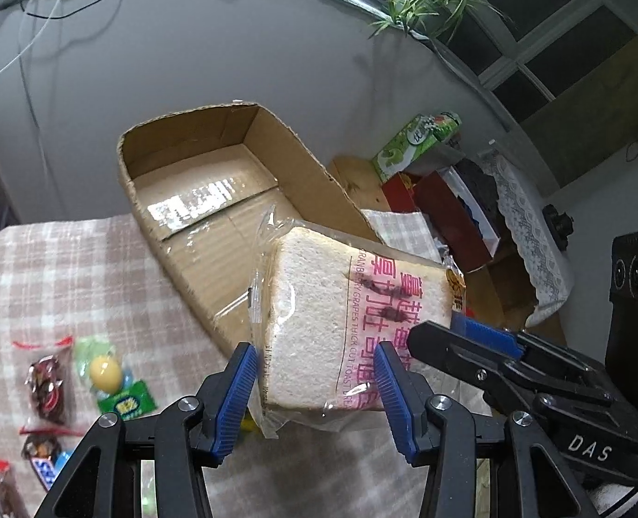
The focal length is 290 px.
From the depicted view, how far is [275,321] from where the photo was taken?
0.369ft

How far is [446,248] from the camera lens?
772 millimetres

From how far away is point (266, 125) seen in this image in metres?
0.29

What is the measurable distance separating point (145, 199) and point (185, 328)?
0.12 m

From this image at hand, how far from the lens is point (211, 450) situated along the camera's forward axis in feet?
0.20

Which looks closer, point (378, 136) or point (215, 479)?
point (215, 479)

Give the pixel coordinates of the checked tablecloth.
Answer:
(67,277)

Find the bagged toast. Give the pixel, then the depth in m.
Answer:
[322,310], 0.121 m

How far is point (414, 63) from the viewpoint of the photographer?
551mm

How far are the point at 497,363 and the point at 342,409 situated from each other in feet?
0.23

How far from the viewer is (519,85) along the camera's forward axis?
4.475 feet

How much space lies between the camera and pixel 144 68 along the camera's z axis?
0.37m

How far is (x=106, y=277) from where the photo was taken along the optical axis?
18.4 cm

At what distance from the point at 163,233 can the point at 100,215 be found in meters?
0.70

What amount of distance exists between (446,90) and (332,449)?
0.87m

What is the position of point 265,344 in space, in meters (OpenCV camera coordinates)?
(-0.021, 0.034, 0.110)

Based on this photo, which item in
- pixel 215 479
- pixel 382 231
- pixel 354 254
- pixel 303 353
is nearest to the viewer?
pixel 303 353

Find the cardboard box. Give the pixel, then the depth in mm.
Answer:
(211, 189), 265 mm

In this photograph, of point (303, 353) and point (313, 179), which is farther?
point (313, 179)

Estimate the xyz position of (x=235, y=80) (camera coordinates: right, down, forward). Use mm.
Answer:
(-169, -370, 489)
